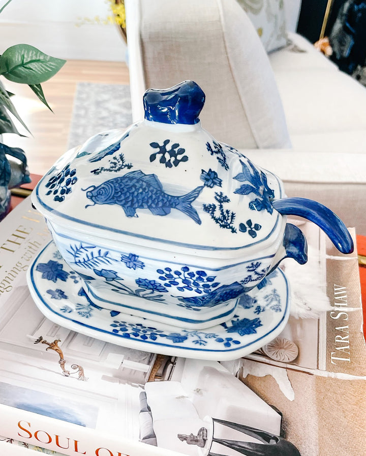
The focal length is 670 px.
Operator: Please report the distance between the lens and the blue and white underplate.
Robot: About 526 millimeters.
Operator: Verify: pixel [142, 351] has smaller depth from the camera than pixel [186, 43].
Robot: Yep.
Operator: What is the distance between the camera and pixel [258, 201]?
Robot: About 503 millimeters.
Operator: How far from the camera would you say the blue and white porcelain tureen is?
Robot: About 479 millimeters.
Operator: Checking: how far is pixel [258, 201] from the blue and white underplate located at [157, 335]?
Robot: About 133 millimeters.
Operator: depth of pixel [123, 301]
Robot: About 545 millimeters.
Operator: Give the 3D distance separating the blue and white porcelain tureen located at [172, 217] and pixel [186, 43].
Robot: About 362 millimeters.
